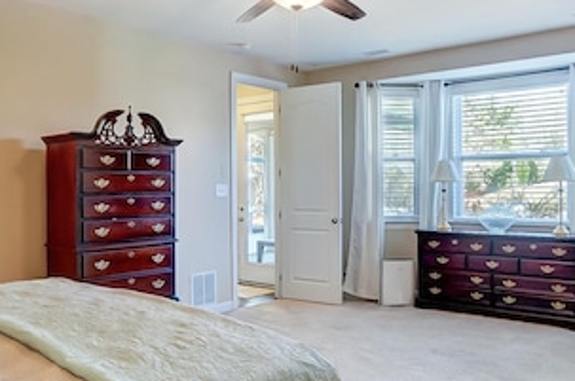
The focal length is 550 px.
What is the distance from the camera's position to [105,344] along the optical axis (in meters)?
1.62

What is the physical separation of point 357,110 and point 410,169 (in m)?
0.86

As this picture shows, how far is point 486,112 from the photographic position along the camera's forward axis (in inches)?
228

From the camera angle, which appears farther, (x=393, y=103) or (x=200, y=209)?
(x=393, y=103)

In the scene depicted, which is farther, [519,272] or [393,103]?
[393,103]

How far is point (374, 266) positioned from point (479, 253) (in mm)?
1072

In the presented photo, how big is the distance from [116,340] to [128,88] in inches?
126

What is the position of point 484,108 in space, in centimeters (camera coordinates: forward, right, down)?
(581, 201, -84)

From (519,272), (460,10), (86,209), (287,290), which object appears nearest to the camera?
(86,209)

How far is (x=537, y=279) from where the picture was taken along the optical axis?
195 inches

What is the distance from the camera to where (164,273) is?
3.93m

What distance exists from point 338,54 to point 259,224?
2428mm

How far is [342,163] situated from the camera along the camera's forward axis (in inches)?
244

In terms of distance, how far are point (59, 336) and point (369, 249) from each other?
4.50 metres

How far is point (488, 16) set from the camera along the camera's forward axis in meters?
4.45

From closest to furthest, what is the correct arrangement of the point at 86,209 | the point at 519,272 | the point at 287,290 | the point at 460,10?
1. the point at 86,209
2. the point at 460,10
3. the point at 519,272
4. the point at 287,290

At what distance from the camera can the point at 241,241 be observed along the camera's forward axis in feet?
22.8

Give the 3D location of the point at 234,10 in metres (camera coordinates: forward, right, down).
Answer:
(4.08, -0.41, -1.34)

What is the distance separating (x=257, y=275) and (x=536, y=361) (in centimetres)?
362

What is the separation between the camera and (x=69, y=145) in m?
3.56

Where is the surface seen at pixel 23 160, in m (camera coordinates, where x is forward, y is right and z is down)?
(3.77, -1.88, -0.22)

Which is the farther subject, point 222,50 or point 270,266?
point 270,266

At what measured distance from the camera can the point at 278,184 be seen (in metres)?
6.10
